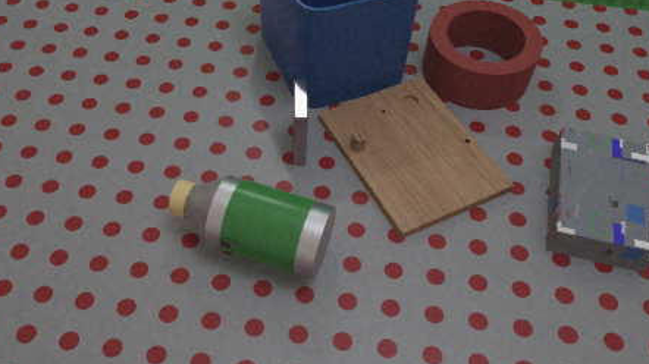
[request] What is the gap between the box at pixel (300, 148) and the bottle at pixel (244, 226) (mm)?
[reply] 56
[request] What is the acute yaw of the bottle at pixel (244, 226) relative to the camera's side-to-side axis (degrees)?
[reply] 18
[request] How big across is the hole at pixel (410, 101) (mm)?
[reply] 15
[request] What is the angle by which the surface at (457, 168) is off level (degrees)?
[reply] 0
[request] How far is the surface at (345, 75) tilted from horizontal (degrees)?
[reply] 90
